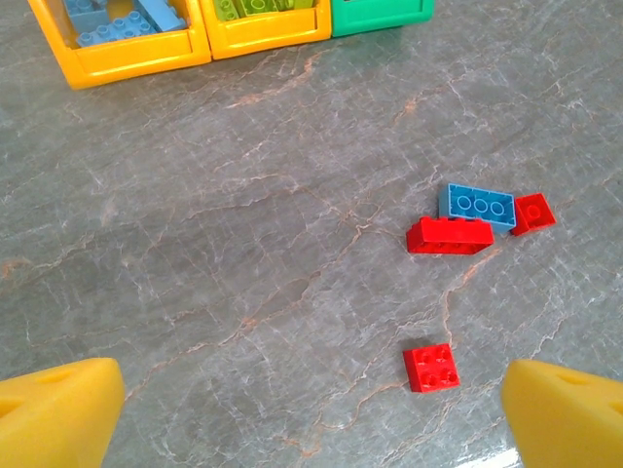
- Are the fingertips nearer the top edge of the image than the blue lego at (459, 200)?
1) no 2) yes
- 1
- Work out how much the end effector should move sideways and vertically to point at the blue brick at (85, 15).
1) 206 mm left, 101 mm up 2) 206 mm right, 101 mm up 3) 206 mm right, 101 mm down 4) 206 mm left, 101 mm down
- 1
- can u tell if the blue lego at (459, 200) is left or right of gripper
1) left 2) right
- 2
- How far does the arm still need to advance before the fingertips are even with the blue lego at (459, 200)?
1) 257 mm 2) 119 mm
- 1
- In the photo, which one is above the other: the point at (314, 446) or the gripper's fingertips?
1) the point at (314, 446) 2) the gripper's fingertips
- 2
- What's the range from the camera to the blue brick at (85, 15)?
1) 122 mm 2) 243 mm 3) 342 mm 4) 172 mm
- 3
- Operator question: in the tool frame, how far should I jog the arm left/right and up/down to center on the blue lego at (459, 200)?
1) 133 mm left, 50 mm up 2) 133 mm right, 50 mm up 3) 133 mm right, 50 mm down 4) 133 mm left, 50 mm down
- 3
